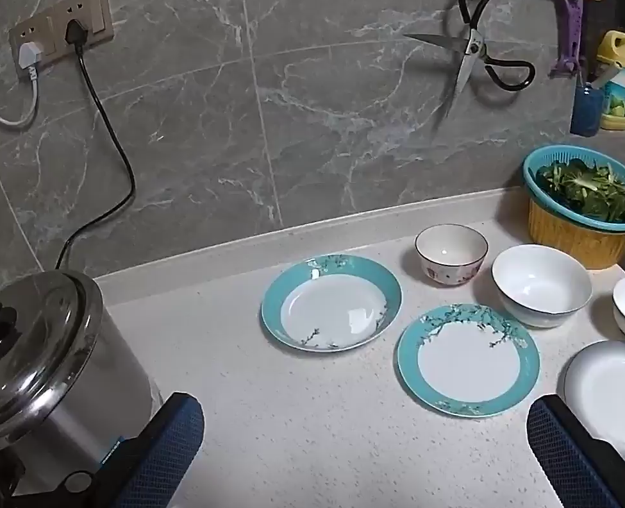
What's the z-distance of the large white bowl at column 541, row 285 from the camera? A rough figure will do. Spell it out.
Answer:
Fifty-seven centimetres
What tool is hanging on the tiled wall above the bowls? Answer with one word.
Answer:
Scissors
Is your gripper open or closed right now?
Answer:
Your question is about my gripper, and it is open, with its two fingers wide apart.
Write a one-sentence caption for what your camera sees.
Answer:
Plates and bowls are set out on a pale speckled kitchen counter beside a metal pot, against a grey tiled wall.
